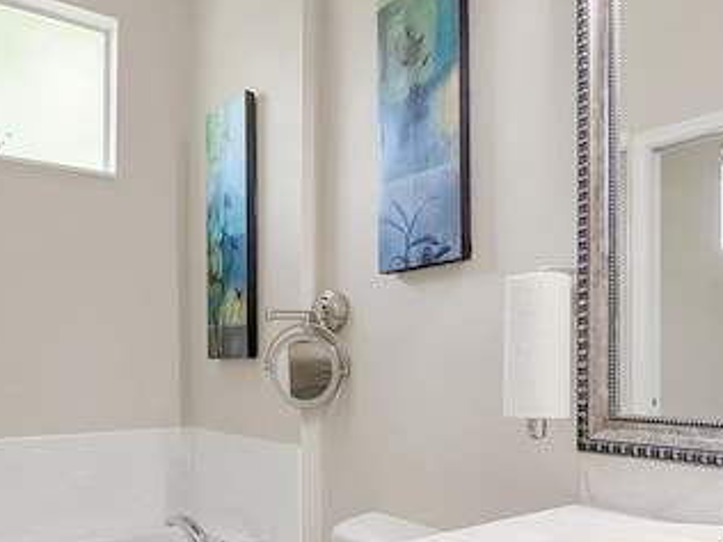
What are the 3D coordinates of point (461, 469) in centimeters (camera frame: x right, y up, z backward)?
(25, -51, -160)

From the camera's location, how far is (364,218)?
205 cm

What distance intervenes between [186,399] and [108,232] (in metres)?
0.79

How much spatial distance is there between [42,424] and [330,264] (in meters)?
1.36

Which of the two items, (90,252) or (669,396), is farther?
(90,252)

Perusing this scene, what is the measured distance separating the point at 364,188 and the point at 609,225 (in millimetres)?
884

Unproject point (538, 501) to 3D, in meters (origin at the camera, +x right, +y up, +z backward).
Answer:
(0.39, -0.51, -1.40)

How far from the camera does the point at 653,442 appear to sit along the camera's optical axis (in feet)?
3.92

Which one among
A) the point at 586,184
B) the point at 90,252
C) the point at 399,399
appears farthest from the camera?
the point at 90,252

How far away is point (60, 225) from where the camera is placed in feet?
8.74

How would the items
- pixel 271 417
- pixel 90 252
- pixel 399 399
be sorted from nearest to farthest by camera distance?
1. pixel 399 399
2. pixel 271 417
3. pixel 90 252

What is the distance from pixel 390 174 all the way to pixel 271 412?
0.96 metres

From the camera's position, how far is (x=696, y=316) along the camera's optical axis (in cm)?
123

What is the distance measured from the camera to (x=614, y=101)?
1363 millimetres

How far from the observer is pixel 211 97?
288cm

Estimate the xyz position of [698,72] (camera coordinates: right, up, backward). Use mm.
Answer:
(618, 356, -1270)

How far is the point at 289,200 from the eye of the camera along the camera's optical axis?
2.32 meters

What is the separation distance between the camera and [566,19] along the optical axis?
147cm

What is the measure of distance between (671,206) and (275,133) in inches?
58.8

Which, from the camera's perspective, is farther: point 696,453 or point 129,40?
point 129,40

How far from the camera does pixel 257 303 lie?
2.45 metres

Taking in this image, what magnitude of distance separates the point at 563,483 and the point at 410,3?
1311 millimetres

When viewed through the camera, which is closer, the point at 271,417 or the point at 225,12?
the point at 271,417
